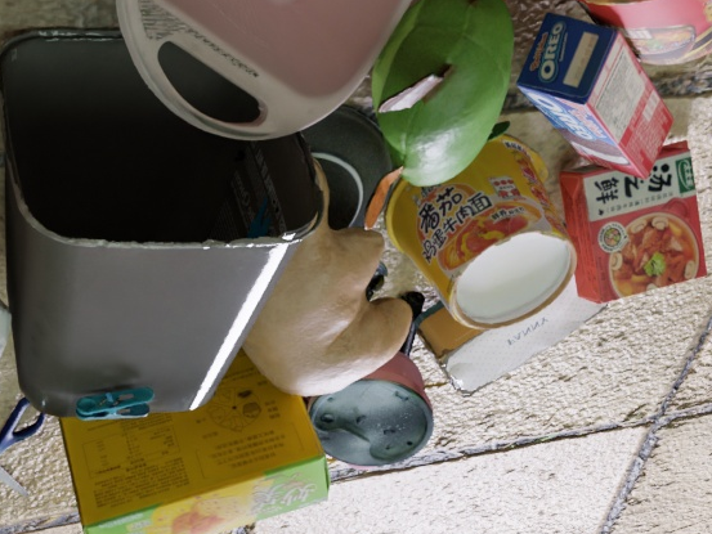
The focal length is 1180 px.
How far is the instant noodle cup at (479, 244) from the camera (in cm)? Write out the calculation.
Edges: (459, 173), (526, 318)
Actual size: about 13.1 cm
Apparent size = sqrt((526 - 459)^2 + (318 - 173)^2) = 160 px
Depth = focal length * actual size / apparent size = 1180 * 13.1 / 160 = 96.6 cm
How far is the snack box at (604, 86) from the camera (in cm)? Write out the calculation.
Edges: (525, 61), (671, 126)
Actual size: about 11.8 cm
Apparent size = sqrt((671 - 525)^2 + (126 - 61)^2) = 160 px
Depth = focal length * actual size / apparent size = 1180 * 11.8 / 160 = 87.0 cm
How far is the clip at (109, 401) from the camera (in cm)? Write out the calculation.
Edges: (75, 404), (152, 400)
Actual size: about 5.4 cm
Apparent size = sqrt((152 - 75)^2 + (404 - 400)^2) = 77 px
Depth = focal length * actual size / apparent size = 1180 * 5.4 / 77 = 82.8 cm
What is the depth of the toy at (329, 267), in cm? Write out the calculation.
Edges: (324, 173), (254, 364)
Actual size: about 16.2 cm
Apparent size = sqrt((324 - 254)^2 + (364 - 173)^2) = 203 px
Depth = focal length * actual size / apparent size = 1180 * 16.2 / 203 = 94.2 cm
